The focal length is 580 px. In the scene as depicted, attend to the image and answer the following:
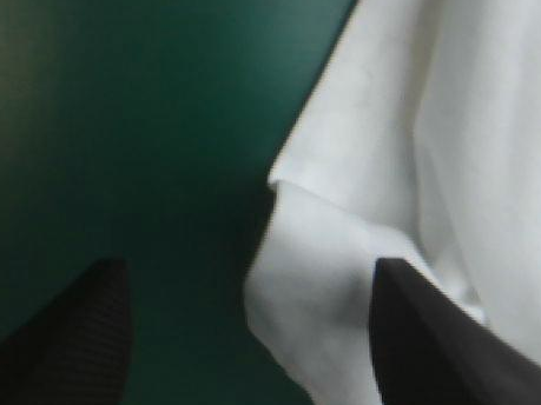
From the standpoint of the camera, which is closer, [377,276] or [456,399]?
[456,399]

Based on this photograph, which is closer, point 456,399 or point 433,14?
point 456,399

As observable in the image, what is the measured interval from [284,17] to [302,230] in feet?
0.171

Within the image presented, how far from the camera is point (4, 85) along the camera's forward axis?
140 mm

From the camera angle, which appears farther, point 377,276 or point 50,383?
point 377,276

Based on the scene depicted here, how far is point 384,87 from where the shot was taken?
147 mm

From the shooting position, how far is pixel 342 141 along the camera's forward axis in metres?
0.151

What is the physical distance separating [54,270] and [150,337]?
0.107 ft

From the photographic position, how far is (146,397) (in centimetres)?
17.5

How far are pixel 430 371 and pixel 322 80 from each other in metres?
0.078

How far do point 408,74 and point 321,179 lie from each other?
0.035 meters

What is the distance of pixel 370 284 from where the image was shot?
14.3cm

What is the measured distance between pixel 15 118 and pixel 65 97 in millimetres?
14

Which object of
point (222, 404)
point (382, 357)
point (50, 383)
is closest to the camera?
point (50, 383)

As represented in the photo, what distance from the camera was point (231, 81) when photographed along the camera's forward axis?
0.145 meters

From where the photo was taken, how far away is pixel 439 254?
0.514 feet

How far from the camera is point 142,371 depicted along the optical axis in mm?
172

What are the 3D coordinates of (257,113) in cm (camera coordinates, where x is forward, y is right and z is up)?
(14.8, -0.3, 2.3)

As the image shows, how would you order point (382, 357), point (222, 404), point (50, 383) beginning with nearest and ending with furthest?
point (50, 383)
point (382, 357)
point (222, 404)

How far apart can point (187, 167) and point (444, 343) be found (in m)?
0.085

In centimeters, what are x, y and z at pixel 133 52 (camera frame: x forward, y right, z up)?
(14.0, -3.4, 3.7)

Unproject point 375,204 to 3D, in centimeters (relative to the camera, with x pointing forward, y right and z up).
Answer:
(15.6, 2.8, 0.0)

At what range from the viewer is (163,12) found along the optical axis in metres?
0.137
